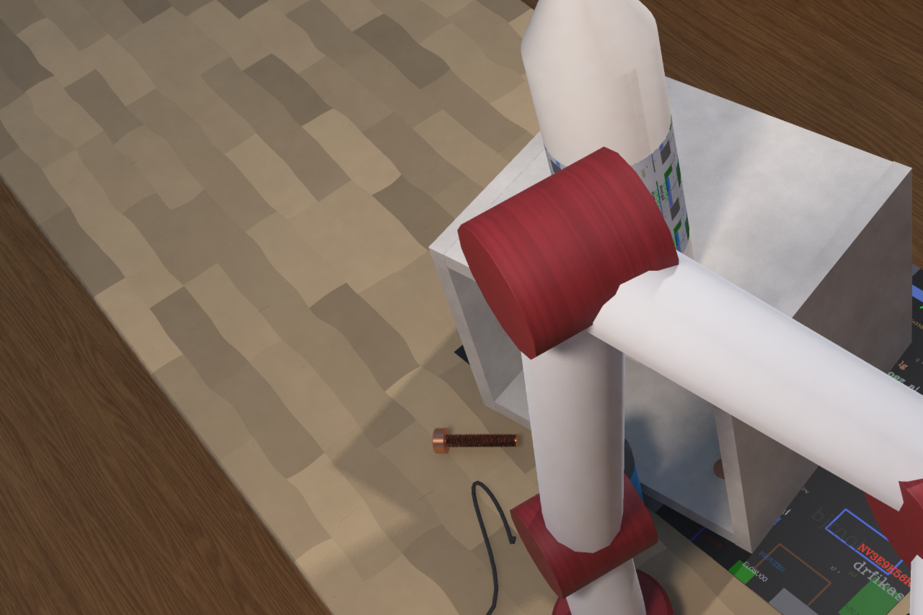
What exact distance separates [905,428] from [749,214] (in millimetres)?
470

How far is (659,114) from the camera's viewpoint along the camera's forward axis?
3.341ft

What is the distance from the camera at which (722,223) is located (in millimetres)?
1185

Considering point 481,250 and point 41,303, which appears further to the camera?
point 41,303

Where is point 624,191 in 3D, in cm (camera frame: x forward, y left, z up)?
(70.7, -7.4, 5.2)

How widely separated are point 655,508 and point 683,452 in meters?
0.052

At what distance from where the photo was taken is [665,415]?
1328mm

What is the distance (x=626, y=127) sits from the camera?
100.3 cm

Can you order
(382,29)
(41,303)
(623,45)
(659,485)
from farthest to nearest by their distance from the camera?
(41,303) > (382,29) > (659,485) > (623,45)

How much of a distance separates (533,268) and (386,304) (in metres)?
0.810

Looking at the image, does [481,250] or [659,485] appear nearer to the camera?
[481,250]

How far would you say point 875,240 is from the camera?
3.868 ft

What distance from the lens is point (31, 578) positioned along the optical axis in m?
2.176

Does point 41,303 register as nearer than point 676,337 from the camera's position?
No

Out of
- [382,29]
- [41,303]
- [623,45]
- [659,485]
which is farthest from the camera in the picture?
[41,303]

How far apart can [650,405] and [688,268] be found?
0.624m

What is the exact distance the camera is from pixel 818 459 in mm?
747

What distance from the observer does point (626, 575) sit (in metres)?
1.120

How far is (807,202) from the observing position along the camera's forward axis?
118.0cm

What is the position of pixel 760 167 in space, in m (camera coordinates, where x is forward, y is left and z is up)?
(1.213, -0.232, 0.109)

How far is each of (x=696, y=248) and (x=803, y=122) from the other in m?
1.300

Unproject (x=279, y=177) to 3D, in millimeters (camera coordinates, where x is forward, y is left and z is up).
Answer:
(1646, 192, 137)

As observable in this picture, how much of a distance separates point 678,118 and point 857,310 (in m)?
0.211
